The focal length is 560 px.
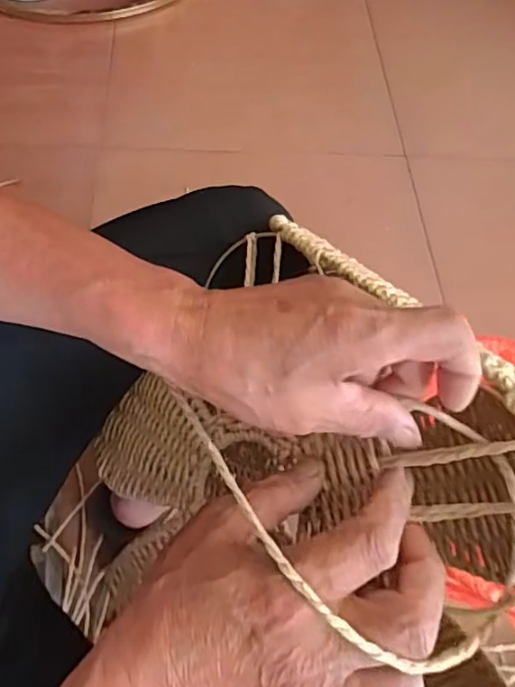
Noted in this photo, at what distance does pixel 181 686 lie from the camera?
0.320 m

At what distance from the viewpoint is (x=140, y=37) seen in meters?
1.056

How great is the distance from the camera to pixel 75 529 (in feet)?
2.594

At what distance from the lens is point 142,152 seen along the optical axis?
3.256 ft

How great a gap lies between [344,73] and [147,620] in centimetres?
103.9

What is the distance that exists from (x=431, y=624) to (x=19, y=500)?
276mm

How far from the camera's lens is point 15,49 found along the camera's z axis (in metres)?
1.011

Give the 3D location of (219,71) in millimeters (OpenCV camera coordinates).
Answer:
(-73, -563, 1046)

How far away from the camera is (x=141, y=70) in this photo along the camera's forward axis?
40.14 inches

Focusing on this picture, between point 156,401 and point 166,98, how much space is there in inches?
30.27

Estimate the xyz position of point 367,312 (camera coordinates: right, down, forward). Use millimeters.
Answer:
(51, -21, 286)

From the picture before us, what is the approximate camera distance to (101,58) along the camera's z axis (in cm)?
102.2

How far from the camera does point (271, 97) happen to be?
3.417 ft

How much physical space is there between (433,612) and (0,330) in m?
0.317

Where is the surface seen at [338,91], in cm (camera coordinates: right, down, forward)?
(16.6, -51.0, 105.8)

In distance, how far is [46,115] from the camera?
97.5 cm

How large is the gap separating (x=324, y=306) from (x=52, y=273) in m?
0.145

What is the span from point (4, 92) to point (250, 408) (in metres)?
0.990
